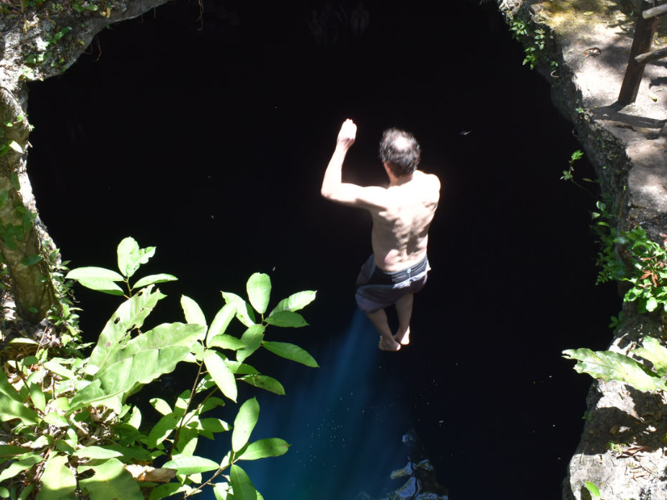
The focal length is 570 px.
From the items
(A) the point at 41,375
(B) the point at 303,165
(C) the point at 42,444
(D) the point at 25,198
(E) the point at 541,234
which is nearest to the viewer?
(C) the point at 42,444

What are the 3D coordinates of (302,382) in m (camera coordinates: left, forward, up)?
(0.32, 5.92, -1.39)

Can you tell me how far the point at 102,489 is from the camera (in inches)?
75.5

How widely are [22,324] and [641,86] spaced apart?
4.69 m

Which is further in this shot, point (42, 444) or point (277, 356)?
point (277, 356)

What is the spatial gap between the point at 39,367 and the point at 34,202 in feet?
3.64

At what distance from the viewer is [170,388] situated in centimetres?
583

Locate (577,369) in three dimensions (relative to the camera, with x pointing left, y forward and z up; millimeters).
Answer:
(-1290, 2973, -633)

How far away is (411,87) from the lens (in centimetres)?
716

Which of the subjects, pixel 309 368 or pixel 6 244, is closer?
pixel 6 244

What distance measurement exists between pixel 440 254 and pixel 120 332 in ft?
13.9

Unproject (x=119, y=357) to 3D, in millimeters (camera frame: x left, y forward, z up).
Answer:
(816, 2165, -411)

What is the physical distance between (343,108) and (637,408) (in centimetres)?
512

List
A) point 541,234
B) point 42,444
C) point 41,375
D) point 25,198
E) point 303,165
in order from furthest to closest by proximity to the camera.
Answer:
point 303,165
point 541,234
point 25,198
point 41,375
point 42,444

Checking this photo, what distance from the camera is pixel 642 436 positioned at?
304cm

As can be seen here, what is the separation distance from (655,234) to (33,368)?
367 cm

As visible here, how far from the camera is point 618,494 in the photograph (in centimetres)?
283

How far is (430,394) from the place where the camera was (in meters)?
5.64

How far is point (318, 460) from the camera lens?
556cm

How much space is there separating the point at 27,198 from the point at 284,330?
128 inches

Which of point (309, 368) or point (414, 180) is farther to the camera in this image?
point (309, 368)

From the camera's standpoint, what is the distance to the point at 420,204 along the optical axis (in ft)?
11.3

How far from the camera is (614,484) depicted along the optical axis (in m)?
2.89
